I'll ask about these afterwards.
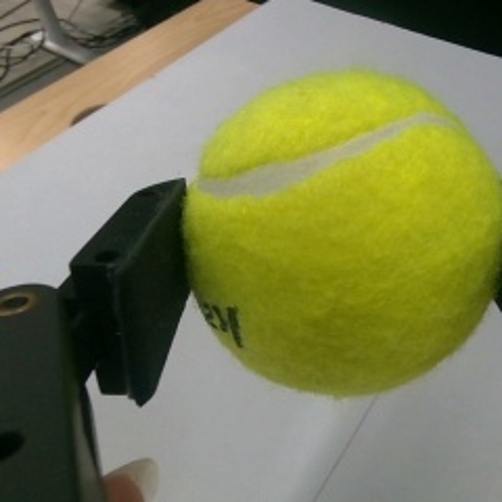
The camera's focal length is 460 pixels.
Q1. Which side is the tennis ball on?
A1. right

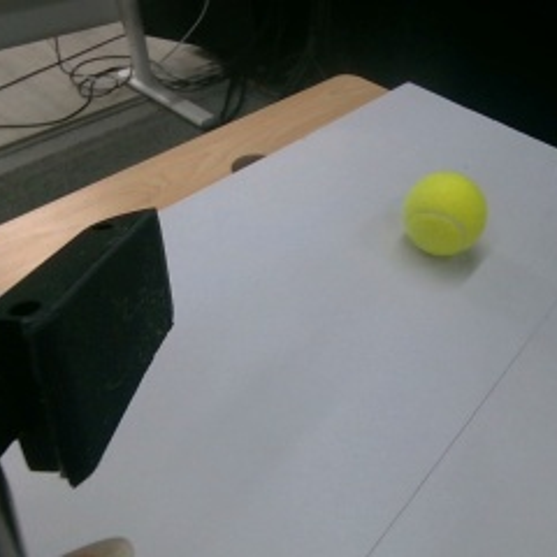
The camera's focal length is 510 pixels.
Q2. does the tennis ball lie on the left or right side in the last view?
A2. right

